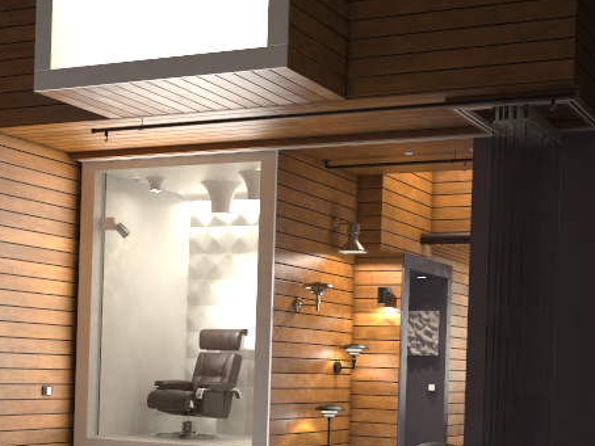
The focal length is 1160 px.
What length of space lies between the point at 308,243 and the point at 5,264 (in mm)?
2639

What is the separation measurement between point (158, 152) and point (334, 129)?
5.90 ft

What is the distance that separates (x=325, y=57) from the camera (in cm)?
805

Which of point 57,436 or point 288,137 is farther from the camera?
point 57,436

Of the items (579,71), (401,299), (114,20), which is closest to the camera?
(579,71)

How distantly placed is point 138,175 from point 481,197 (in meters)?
3.39

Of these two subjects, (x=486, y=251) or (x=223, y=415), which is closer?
(x=486, y=251)

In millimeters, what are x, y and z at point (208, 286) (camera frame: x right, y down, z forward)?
(-926, 660, 12064)

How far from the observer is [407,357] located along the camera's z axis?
12.4 metres

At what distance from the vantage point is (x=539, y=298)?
27.1 feet

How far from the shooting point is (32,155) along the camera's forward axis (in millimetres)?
10290

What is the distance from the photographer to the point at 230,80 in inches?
311

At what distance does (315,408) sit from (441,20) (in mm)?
3728

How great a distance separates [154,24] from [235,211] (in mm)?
2893

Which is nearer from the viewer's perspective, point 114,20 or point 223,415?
point 114,20

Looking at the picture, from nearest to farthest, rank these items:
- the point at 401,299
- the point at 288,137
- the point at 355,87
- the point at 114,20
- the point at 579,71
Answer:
the point at 579,71 → the point at 355,87 → the point at 114,20 → the point at 288,137 → the point at 401,299

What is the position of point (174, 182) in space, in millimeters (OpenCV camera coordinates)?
(-1192, -378, 11369)

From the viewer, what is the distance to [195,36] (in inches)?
390

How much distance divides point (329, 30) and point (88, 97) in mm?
1811

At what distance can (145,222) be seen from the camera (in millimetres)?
11497

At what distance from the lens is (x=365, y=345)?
11254 millimetres

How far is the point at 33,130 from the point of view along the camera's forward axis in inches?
385

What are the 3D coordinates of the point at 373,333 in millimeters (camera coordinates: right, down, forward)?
(738, 1072, 11230)
